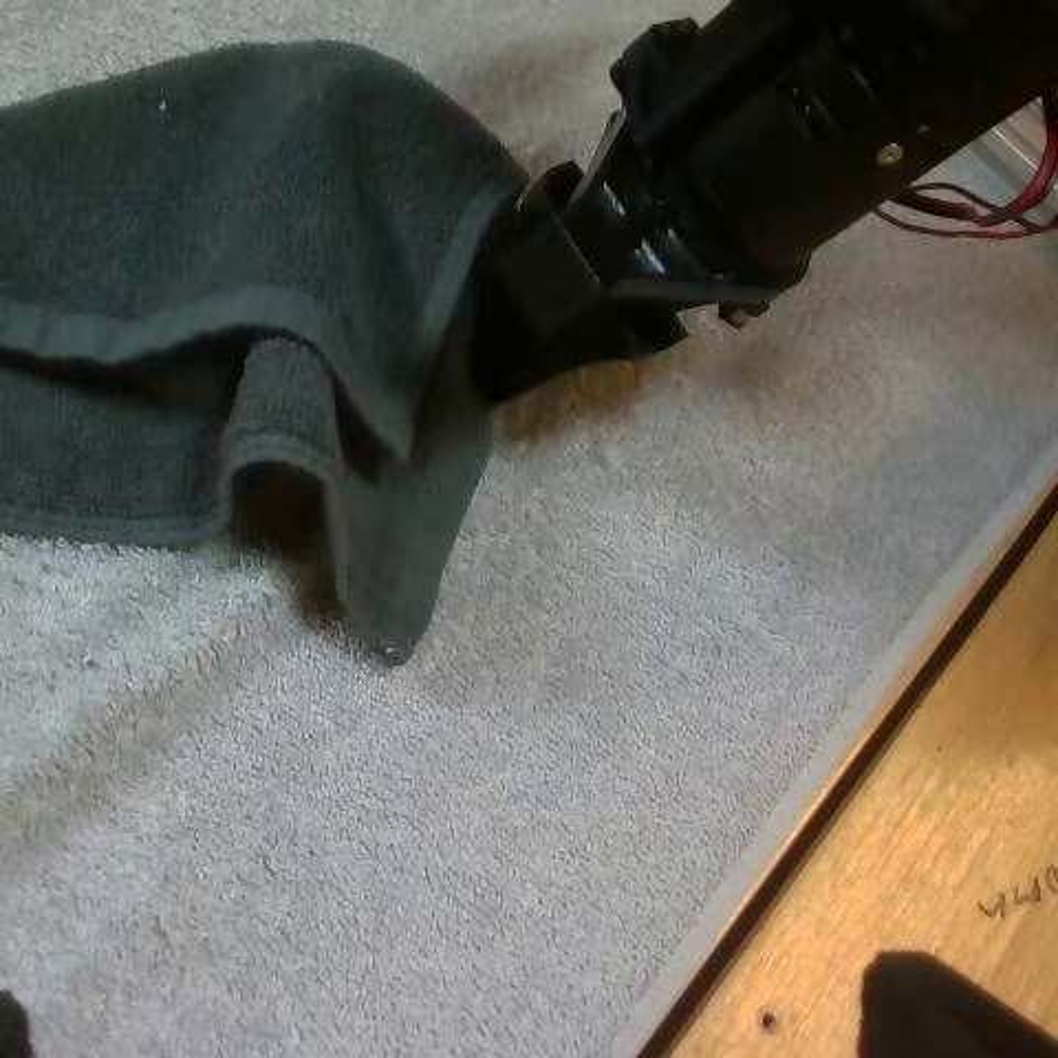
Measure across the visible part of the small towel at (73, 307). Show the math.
Actual size ≈ 12.1 cm
Edges: (21, 532), (128, 75)
Size in pixels = √((128 − 21)² + (532 − 75)²) = 469 px
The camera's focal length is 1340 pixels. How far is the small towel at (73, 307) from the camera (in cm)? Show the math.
Distance from the camera = focal length × actual size ÷ size in pixels = 1340 × 12.1 ÷ 469 = 34.6 cm
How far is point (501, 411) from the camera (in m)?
0.384
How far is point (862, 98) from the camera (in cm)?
27.1
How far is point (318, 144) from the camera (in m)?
0.333
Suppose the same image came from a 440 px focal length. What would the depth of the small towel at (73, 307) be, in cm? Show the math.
Distance from the camera = focal length × actual size ÷ size in pixels = 440 × 12.1 ÷ 469 = 11.4 cm
